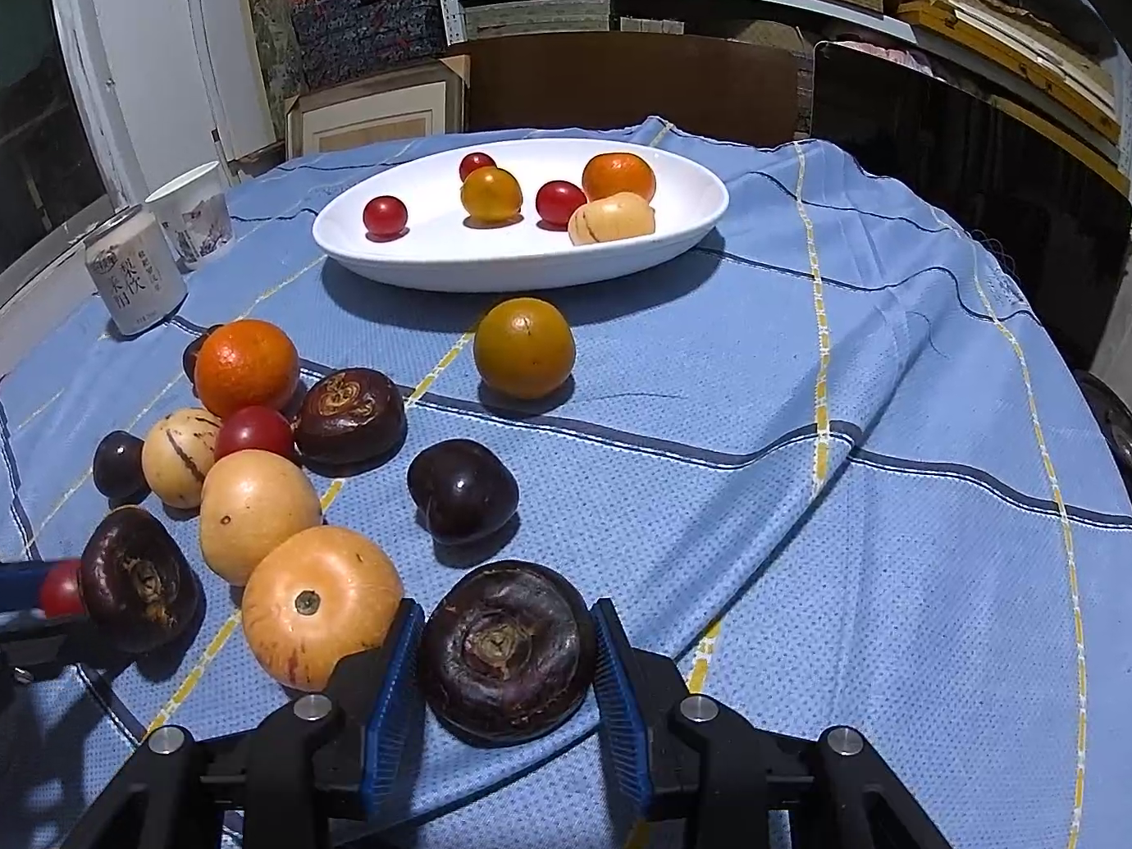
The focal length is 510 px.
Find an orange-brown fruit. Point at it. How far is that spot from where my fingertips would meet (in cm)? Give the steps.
Where the fingertips would meet: pixel (512, 624), depth: about 12.9 cm
Orange-brown fruit: pixel (523, 348), depth: about 16.8 cm
Ahead = object depth - fingertip depth = 16.8 - 12.9 = 3.9 cm
Right of the fingertips: about 0.4 cm
Down from the fingertips: about -8.3 cm
Straight-line distance = sqrt(ahead^2 + right^2 + down^2) = sqrt(3.9^2 + 0.4^2 + (-8.3)^2) = 9.2 cm
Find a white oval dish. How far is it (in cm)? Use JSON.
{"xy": [422, 262], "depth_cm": 20.0}
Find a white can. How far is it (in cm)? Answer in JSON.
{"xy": [135, 279], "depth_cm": 26.5}
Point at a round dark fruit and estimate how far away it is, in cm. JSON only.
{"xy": [507, 652], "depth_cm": 10.5}
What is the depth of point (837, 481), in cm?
14.6
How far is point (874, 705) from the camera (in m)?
0.100
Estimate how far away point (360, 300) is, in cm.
25.7
